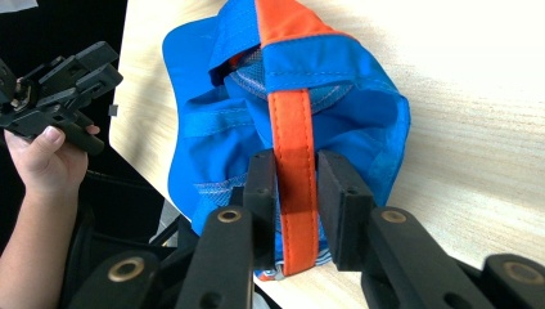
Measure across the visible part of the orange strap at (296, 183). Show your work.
True span: about 7.5 cm
Endpoints: (288, 90), (304, 269)
Span in the image = sqrt((304 - 288)^2 + (269 - 90)^2) = 180 px
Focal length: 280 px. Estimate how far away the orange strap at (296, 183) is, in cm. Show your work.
Distance = focal length * true span / span in the image = 280 * 7.5 / 180 = 11.7 cm
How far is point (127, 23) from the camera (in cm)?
48.0
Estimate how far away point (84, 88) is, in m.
0.297
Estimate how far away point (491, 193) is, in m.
0.117
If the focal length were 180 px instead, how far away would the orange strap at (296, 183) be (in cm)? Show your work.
Distance = focal length * true span / span in the image = 180 * 7.5 / 180 = 7.5 cm
